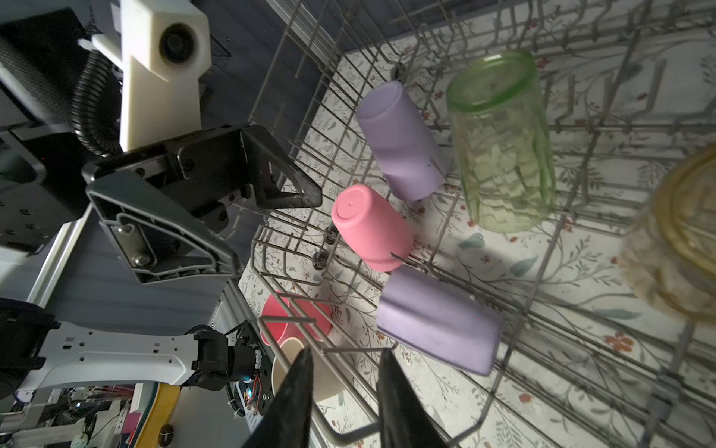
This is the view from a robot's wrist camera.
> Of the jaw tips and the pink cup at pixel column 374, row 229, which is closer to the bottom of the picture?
the jaw tips
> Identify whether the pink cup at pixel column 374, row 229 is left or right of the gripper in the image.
right
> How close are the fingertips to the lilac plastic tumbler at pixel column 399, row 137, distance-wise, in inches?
around 9.3 inches
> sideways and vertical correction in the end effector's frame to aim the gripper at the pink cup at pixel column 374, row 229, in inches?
right 1.1 inches; down 1.9 inches
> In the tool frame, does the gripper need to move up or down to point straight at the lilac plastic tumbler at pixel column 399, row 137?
up
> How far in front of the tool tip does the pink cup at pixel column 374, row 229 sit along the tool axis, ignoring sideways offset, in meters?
around 0.187 meters
